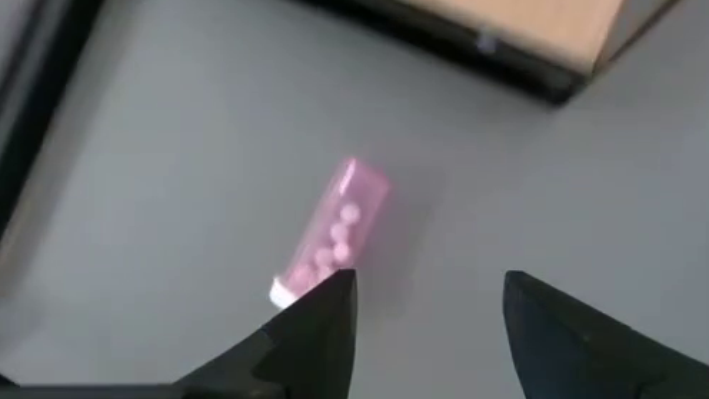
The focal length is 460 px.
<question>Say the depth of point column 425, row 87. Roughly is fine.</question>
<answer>About 20 cm from the camera.</answer>
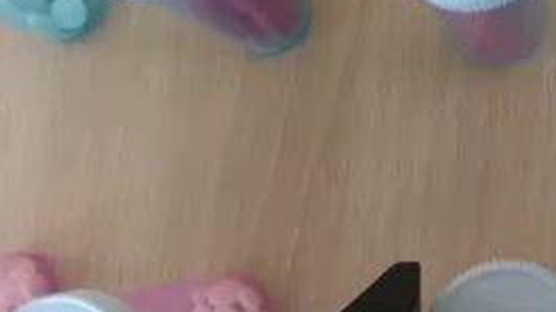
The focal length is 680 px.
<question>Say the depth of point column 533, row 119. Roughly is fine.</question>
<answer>About 15 cm from the camera.</answer>
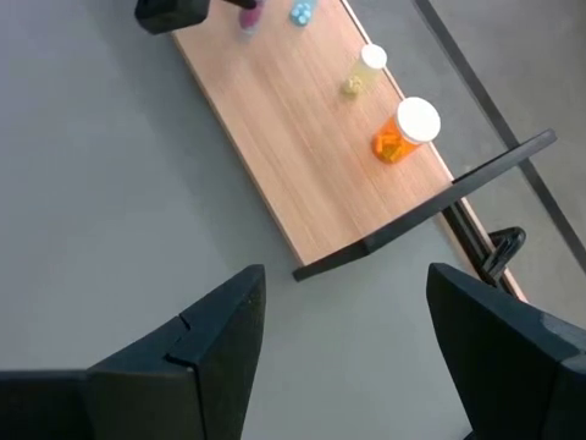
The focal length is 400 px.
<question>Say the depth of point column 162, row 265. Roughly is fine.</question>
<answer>About 38 cm from the camera.</answer>
